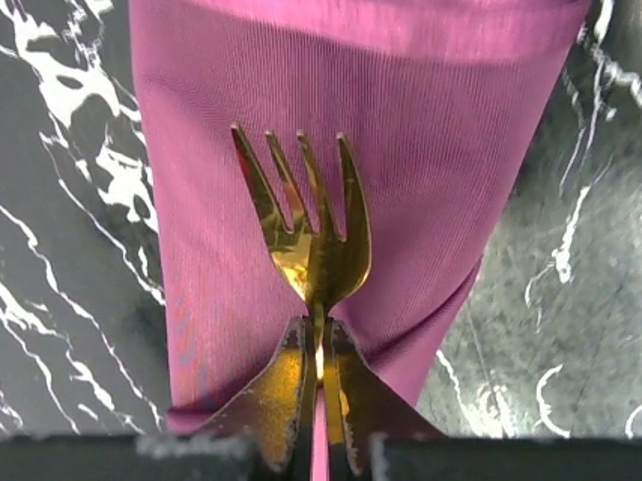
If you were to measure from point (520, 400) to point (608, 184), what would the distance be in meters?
0.077

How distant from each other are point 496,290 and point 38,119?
150 millimetres

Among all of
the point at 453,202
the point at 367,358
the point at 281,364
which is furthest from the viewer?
the point at 367,358

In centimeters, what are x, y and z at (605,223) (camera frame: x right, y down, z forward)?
(6.9, -0.4, 14.2)

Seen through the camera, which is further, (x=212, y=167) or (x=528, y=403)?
(x=528, y=403)

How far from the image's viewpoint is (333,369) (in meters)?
0.107

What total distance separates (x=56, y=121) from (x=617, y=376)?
0.185 metres

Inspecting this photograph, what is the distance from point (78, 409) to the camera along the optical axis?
0.278 meters

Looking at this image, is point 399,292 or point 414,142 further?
point 399,292

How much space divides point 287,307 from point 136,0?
3.26 inches

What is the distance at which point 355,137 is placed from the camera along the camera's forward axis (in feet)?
0.404

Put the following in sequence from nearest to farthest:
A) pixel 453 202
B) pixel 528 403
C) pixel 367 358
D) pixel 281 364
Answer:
pixel 281 364 → pixel 453 202 → pixel 367 358 → pixel 528 403

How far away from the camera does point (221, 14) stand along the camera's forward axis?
0.116 meters

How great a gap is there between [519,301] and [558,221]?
0.027 metres

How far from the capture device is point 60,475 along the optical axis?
3.2 cm

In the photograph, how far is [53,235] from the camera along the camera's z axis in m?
0.216

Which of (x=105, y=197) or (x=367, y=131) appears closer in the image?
(x=367, y=131)

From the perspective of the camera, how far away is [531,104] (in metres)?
0.118

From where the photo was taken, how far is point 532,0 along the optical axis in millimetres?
105

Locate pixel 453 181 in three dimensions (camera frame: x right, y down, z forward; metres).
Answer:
(0.028, -0.013, 0.127)

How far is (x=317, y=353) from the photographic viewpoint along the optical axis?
4.69 inches

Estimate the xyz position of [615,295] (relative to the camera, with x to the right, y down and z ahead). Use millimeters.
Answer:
(76, 14, 151)
